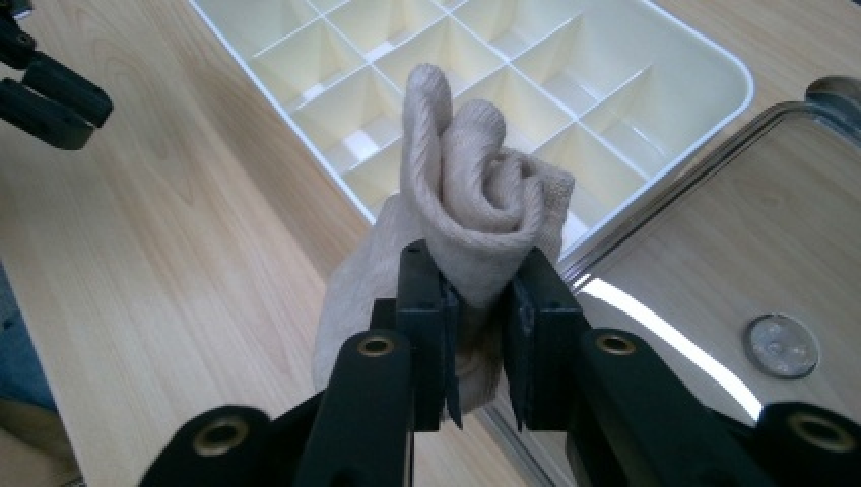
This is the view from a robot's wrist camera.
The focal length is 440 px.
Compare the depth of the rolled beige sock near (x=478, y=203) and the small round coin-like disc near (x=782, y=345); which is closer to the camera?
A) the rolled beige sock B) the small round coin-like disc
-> A) the rolled beige sock
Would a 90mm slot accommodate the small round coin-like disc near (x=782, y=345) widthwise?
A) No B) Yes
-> B) Yes
